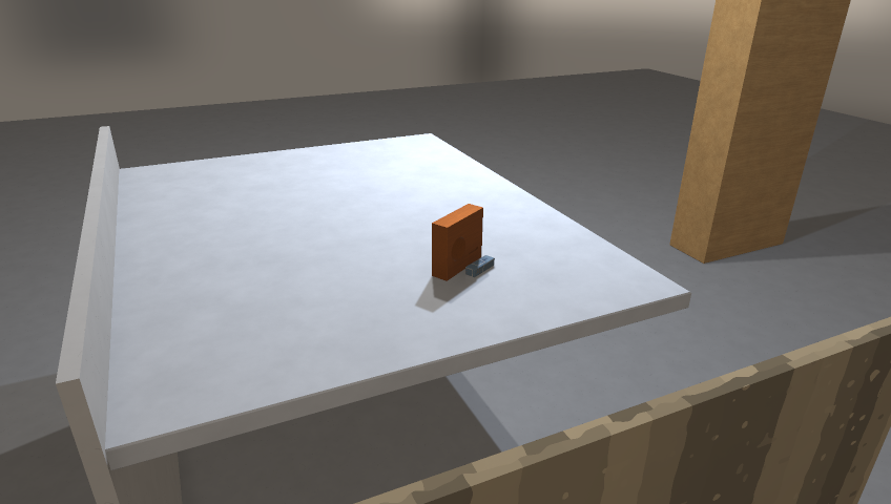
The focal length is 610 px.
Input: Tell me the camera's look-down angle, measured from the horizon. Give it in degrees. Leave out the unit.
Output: 26
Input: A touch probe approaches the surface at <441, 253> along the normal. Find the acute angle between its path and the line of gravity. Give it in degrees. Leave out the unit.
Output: 90
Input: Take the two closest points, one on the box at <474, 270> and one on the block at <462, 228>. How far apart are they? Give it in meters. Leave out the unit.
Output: 0.01
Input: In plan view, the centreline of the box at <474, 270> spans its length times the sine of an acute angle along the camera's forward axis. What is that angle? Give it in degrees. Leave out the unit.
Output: 52
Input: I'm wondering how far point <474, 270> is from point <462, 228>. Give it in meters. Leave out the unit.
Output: 0.07
